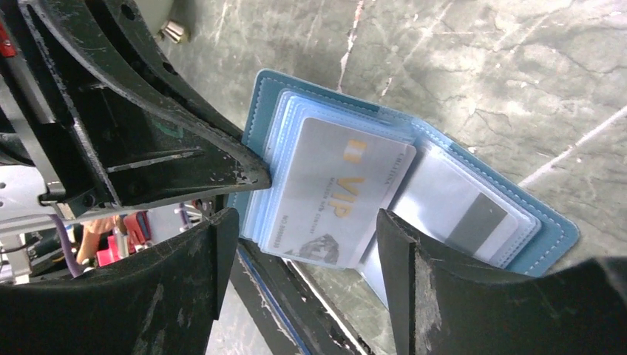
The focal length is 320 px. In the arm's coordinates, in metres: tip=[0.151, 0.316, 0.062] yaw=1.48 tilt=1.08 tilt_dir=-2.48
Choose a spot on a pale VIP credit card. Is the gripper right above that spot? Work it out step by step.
Pale VIP credit card: pixel (349, 166)
Spot straight below the gripper: (340, 208)
Offset right in the picture ≈ 0.009 m
Offset up in the picture ≈ 0.023 m
Picture right, in the arm's axes = (cos(yaw), sin(yaw)) = (cos(1.48), sin(1.48)) = (0.091, 0.996)
Picture up, in the arm's axes = (-sin(yaw), cos(yaw)) = (-0.996, 0.091)
Move = offset right · picture right + offset up · picture up = 0.009 · (0.091, 0.996) + 0.023 · (-0.996, 0.091) = (-0.022, 0.011) m
Target = tip + move = (0.151, 0.316) + (-0.022, 0.011) = (0.129, 0.327) m
Distance to move = √((-0.022)² + 0.011²) = 0.025 m
Lined up (within 0.02 m)? 0.025 ≥ 0.02, so no
